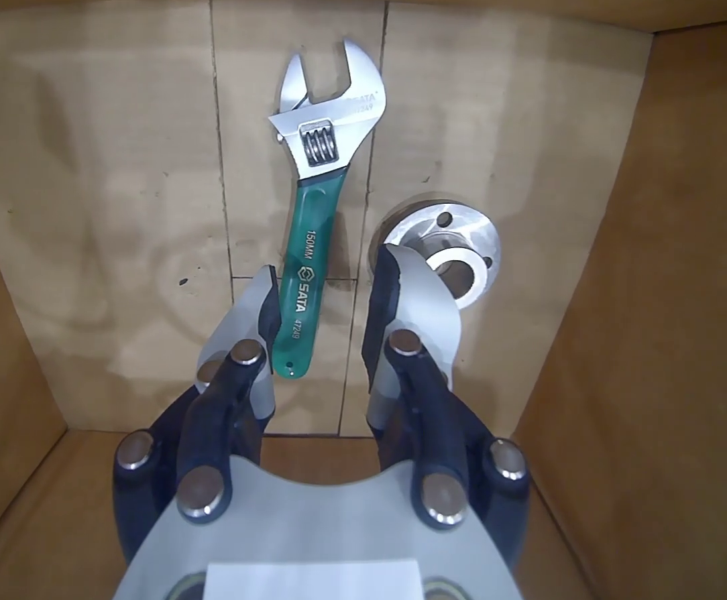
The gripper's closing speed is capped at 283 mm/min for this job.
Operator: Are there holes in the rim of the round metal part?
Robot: Yes, its rim has holes in it.
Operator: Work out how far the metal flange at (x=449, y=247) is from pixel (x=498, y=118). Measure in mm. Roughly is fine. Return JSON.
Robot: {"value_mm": 57}
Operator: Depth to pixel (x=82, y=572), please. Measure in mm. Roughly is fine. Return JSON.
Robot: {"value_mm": 133}
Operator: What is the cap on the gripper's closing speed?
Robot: The closing speed is capped at 283 mm/min.
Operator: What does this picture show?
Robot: A two-fingered gripper reaches into a cardboard box that holds an adjustable wrench with a green handle and a round metal flange.
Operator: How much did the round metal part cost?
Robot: The photo can't tell me its price.
